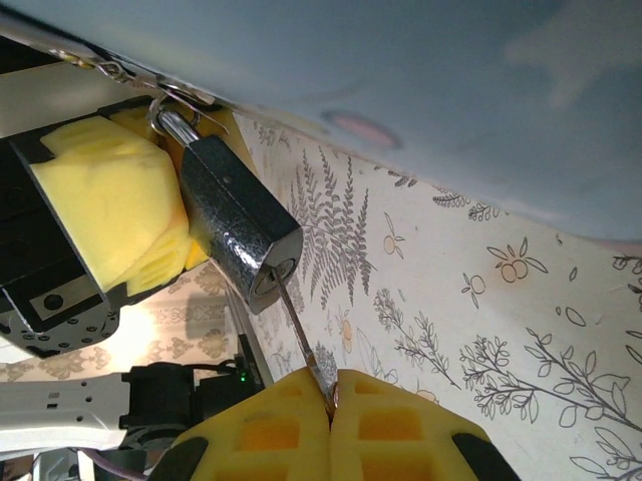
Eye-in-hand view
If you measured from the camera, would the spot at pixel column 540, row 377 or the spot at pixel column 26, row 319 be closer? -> spot at pixel column 540, row 377
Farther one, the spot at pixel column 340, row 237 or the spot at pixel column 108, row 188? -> spot at pixel column 340, row 237
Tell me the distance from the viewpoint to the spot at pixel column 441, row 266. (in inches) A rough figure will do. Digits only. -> 5
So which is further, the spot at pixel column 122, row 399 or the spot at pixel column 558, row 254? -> spot at pixel column 122, row 399
